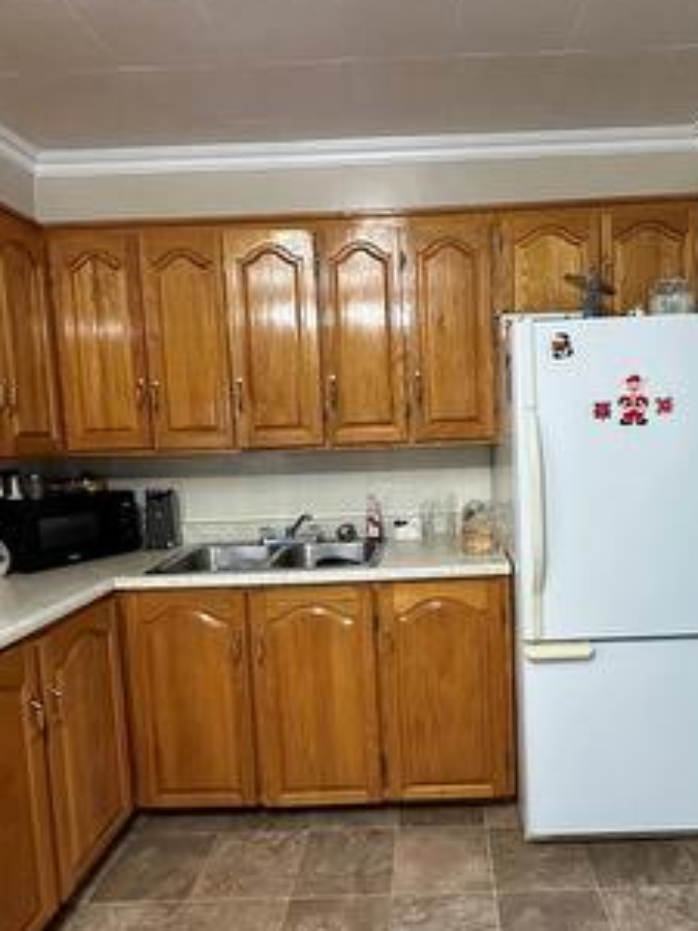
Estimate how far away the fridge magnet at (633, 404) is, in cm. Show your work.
Opposite edges: (633, 373), (633, 427)
Real span ≈ 15.5 cm
Span in the image = 427 - 373 = 54 px
Focal length ≈ 740 px
Depth = focal length · real span / span in the image = 740 · 15.5 / 54 = 212.4 cm
